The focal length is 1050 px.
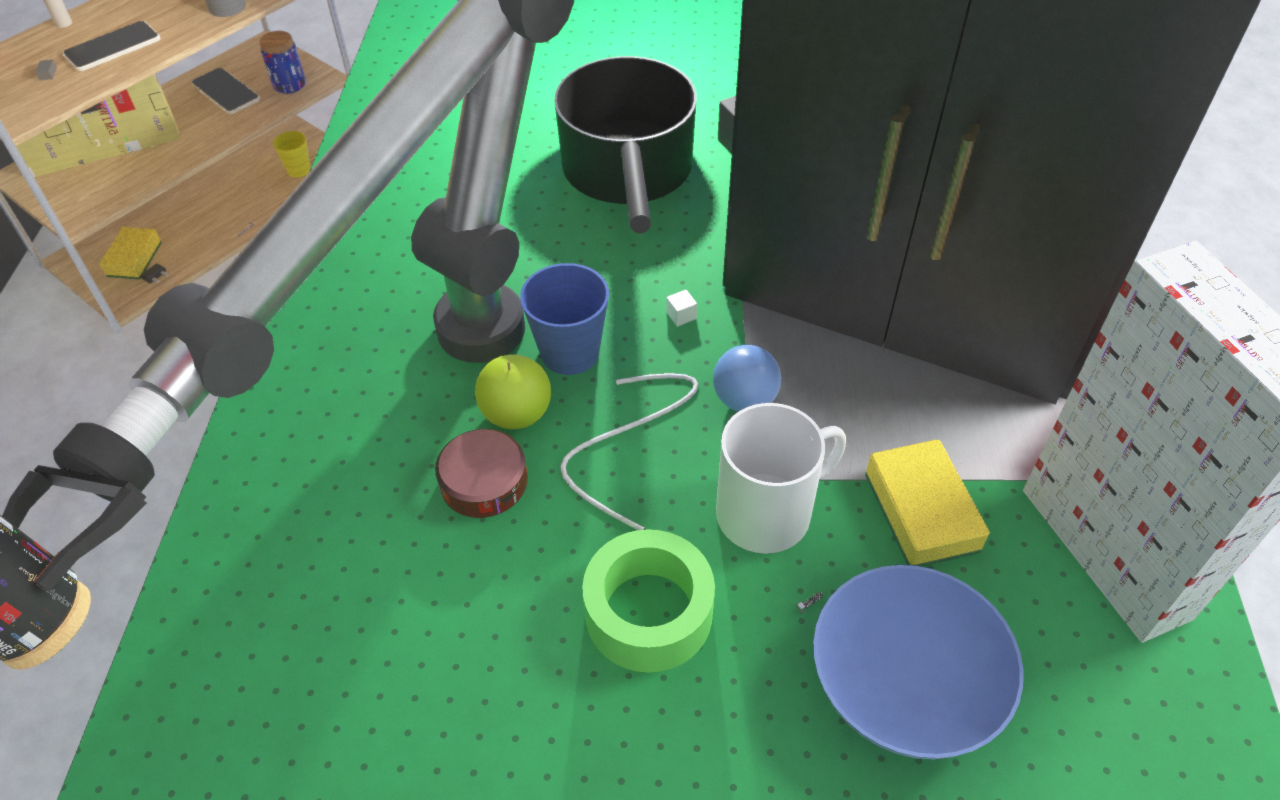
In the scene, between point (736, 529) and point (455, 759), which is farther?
point (736, 529)

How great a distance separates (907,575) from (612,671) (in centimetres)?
26.4

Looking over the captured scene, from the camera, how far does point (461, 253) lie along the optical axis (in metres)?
1.00

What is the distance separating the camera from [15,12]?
2.76 meters

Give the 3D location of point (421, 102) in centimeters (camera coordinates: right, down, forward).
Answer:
(-18.6, -25.4, 89.3)

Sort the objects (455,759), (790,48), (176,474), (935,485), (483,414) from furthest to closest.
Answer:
(176,474)
(483,414)
(935,485)
(790,48)
(455,759)

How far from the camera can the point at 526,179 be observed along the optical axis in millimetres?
1302

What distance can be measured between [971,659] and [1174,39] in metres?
0.51

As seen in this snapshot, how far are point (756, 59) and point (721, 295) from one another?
1.005 feet

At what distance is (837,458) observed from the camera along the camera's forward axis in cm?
96.9

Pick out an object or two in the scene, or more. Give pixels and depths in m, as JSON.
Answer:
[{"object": "pot", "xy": [626, 113], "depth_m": 1.362}, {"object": "sponge", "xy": [926, 503], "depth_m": 0.951}]

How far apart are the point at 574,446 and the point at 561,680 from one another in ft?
0.81

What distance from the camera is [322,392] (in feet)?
3.57

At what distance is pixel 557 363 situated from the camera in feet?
3.56

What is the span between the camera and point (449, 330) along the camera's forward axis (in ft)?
3.59

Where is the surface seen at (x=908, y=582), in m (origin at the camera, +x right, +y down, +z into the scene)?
(0.230, 0.156, 0.896)

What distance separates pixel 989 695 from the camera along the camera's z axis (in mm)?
850

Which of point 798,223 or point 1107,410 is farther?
point 798,223
